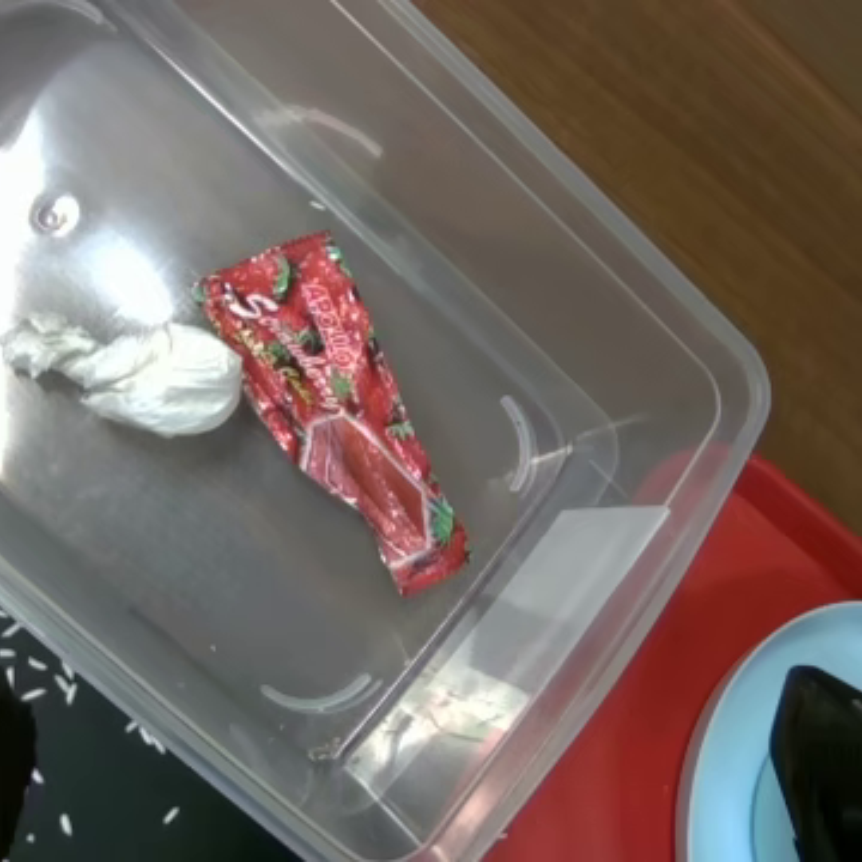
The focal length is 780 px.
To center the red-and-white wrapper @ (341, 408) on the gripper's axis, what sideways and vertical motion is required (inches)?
0.9 inches left / 1.7 inches down.

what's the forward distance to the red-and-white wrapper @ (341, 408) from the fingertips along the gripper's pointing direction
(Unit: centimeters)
18.7 centimeters.

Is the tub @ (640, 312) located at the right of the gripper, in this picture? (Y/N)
Y.

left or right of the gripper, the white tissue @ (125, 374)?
Left.

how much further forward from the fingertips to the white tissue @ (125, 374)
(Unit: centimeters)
15.9 centimeters.

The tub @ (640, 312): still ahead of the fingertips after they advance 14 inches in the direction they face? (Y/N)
N.

